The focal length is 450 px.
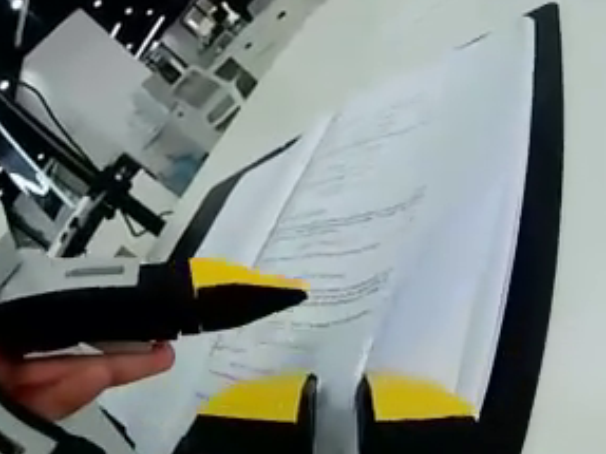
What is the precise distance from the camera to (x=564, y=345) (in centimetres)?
11.2

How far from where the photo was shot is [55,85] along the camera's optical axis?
3.989 meters

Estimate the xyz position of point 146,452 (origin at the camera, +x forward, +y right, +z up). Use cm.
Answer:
(25.2, -10.2, -14.9)

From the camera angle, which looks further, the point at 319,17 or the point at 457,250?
the point at 319,17

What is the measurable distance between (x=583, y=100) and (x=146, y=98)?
4048mm

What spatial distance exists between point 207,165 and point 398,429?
709mm

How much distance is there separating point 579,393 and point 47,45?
5304mm

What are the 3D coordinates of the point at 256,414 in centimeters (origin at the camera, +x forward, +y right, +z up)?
(8.9, -1.0, -4.0)

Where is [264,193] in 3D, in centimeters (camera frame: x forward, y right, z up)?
(39.5, -3.4, 3.0)

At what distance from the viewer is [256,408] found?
91 millimetres

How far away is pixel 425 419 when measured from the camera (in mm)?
84

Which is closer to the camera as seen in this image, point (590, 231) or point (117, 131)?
point (590, 231)

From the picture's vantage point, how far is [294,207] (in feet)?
1.012

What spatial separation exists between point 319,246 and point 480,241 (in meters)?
0.108

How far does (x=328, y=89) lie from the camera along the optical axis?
0.467m

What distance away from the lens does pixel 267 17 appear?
286.1 centimetres

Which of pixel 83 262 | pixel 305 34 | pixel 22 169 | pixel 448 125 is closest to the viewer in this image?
pixel 83 262

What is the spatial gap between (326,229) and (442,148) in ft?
0.261

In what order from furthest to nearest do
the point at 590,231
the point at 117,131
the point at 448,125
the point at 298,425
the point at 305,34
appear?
the point at 117,131 → the point at 305,34 → the point at 448,125 → the point at 590,231 → the point at 298,425

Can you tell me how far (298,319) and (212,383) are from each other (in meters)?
0.072

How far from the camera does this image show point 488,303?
0.136 metres

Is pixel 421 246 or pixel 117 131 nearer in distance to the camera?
pixel 421 246

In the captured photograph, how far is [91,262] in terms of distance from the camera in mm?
183
